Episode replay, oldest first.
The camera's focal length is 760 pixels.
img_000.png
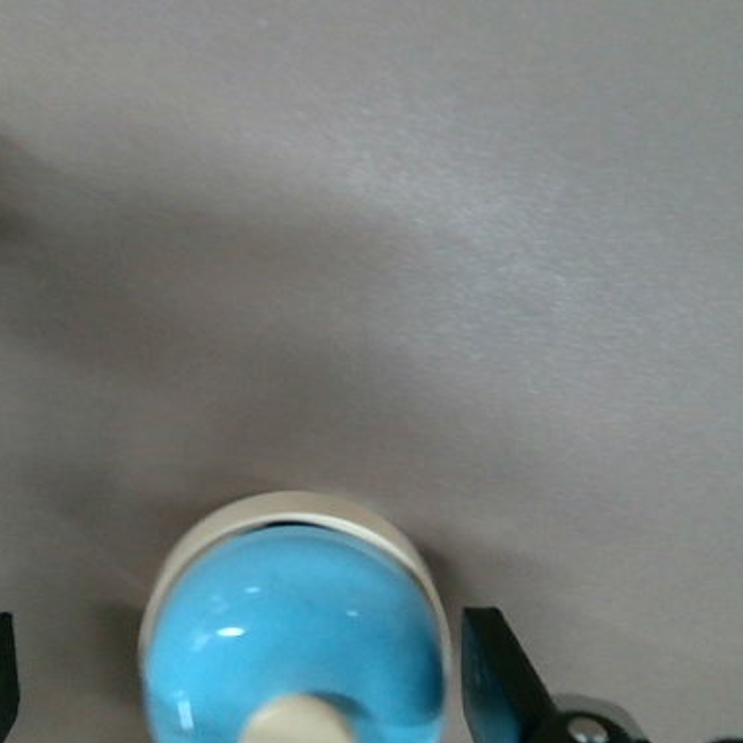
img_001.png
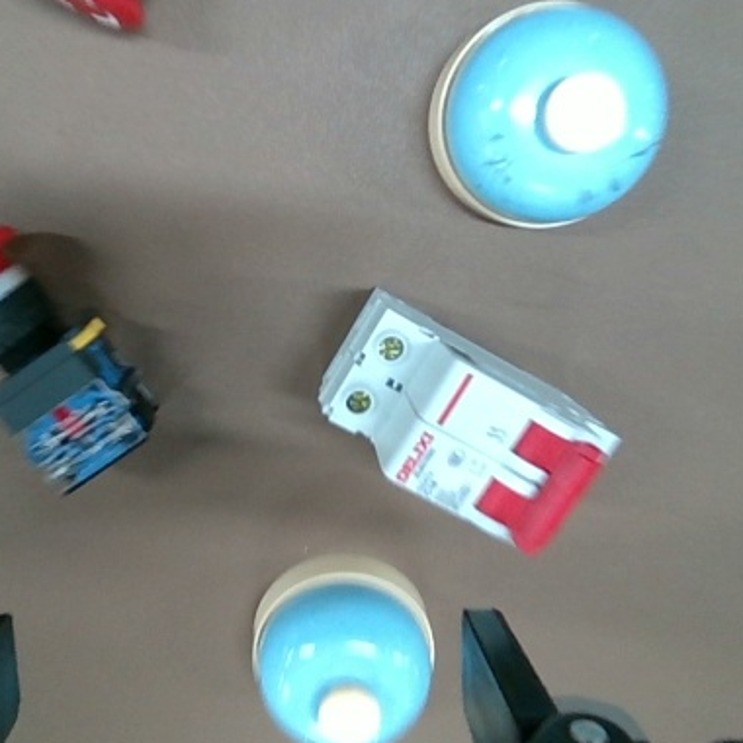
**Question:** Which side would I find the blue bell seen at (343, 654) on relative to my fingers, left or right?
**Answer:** right

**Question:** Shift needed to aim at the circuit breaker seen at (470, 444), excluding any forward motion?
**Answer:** right by 5.6 cm, up by 3.3 cm

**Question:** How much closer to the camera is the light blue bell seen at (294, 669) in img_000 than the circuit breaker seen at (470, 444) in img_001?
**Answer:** 5.9 cm

